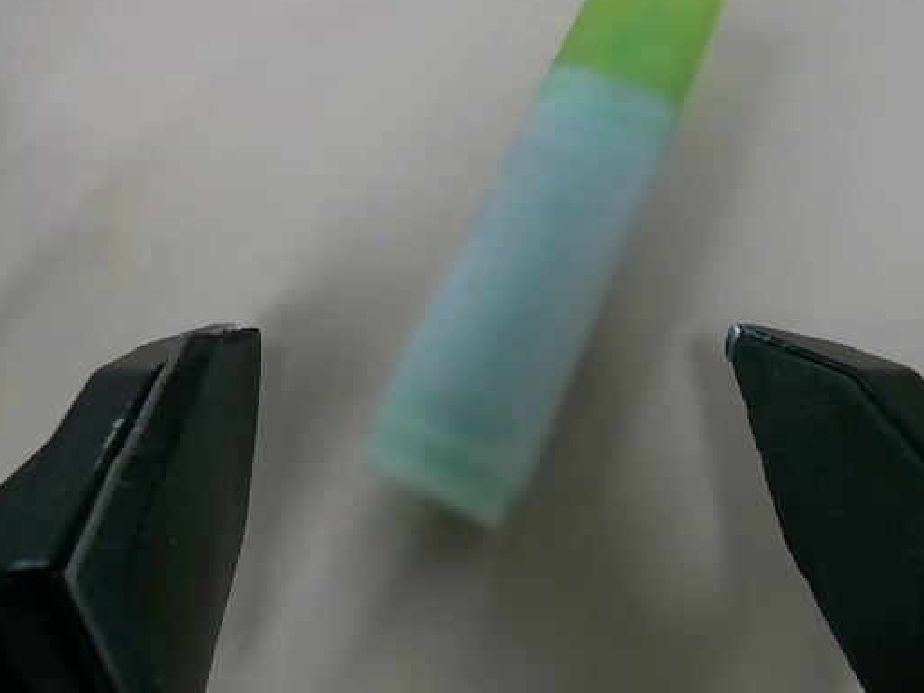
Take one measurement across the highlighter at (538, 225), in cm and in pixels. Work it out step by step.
Real size ≈ 2.3 cm
Endpoints: (486, 203), (619, 259)
Size in pixels = √((619 − 486)² + (259 − 203)²) = 144 px
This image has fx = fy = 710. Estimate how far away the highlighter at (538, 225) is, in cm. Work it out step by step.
Distance from the camera = focal length × real size / size in pixels = 710 × 2.3 / 144 = 11.3 cm
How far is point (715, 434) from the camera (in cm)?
10.8
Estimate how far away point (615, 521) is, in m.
0.103
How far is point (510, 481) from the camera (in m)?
0.098
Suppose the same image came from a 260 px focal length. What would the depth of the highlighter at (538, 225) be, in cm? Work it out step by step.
Distance from the camera = focal length × real size / size in pixels = 260 × 2.3 / 144 = 4.2 cm
